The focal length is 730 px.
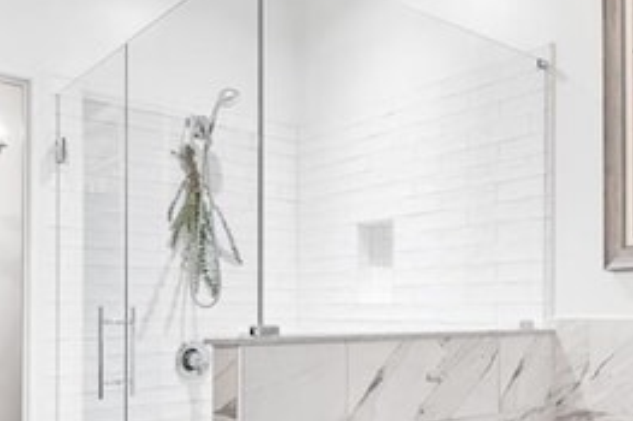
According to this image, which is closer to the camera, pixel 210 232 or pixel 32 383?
pixel 210 232

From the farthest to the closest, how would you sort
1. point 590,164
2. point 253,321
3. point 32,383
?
point 32,383 → point 590,164 → point 253,321

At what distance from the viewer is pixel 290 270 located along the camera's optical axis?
6.42ft

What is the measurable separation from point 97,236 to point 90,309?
248 millimetres

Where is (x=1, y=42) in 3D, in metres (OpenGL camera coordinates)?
(-1.08, 0.56, -2.88)

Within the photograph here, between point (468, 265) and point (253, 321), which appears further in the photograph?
point (468, 265)

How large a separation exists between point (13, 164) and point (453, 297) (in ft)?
12.5

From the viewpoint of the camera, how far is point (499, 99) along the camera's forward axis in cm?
241

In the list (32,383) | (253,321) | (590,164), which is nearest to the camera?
(253,321)

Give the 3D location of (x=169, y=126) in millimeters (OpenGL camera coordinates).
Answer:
(-409, 228, -2274)

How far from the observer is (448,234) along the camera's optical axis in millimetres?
2384

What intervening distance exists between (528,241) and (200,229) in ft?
3.37

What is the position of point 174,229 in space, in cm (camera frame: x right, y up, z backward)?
(-40, -7, -221)

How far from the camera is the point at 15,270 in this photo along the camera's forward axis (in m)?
5.12

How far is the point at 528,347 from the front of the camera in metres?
2.15

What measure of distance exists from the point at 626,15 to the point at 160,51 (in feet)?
4.55

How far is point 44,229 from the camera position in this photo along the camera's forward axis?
286 cm

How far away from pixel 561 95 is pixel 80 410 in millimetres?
1997

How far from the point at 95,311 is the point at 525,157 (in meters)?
1.53

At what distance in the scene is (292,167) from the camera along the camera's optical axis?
209 centimetres

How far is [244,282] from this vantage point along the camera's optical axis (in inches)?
75.8

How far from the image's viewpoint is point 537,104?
7.79 feet

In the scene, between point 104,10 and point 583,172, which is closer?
point 583,172
